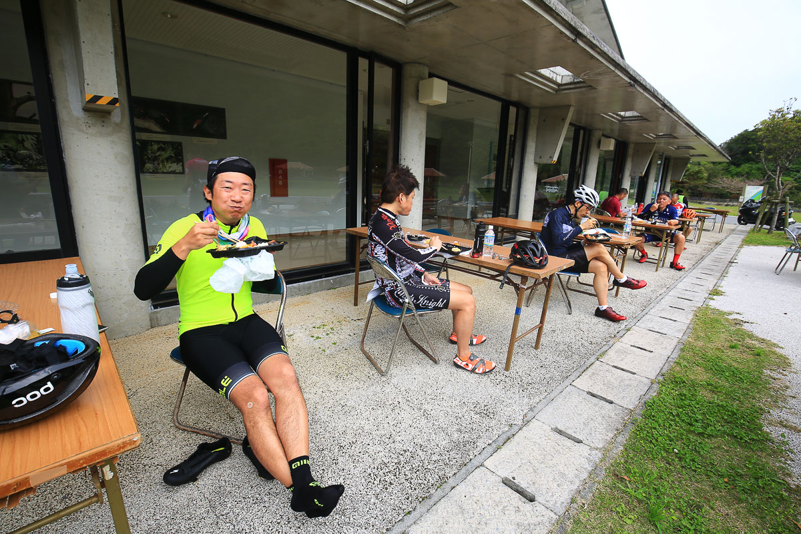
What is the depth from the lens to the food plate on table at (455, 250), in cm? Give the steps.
Edge pixels: (441, 244), (470, 252)
Physical size across the line of sight ~ 25.4 cm
Size in the image = sqrt((470 - 441)**2 + (252 - 244)**2) = 30 px
Focal length ~ 360 px
Depth = focal length * physical size / size in the image = 360 * 25.4 / 30 = 304.8 cm
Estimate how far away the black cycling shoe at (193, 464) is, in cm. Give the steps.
Edge pixels: (166, 484), (229, 439)
Physical size across the line of sight ~ 37.9 cm
Size in the image = sqrt((229 - 166)**2 + (484 - 439)**2) = 77 px
Depth = focal length * physical size / size in the image = 360 * 37.9 / 77 = 177.2 cm
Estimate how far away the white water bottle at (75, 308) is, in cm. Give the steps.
Edge pixels: (71, 263), (81, 335)
Physical size across the line of sight ~ 24.6 cm
Size in the image = sqrt((81 - 71)**2 + (335 - 263)**2) = 73 px
Depth = focal length * physical size / size in the image = 360 * 24.6 / 73 = 121.3 cm
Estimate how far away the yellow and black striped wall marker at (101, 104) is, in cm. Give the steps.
Edge pixels: (84, 102), (118, 105)
Physical size across the line of sight ~ 24.2 cm
Size in the image = sqrt((118 - 84)**2 + (105 - 102)**2) = 34 px
Depth = focal length * physical size / size in the image = 360 * 24.2 / 34 = 256.2 cm
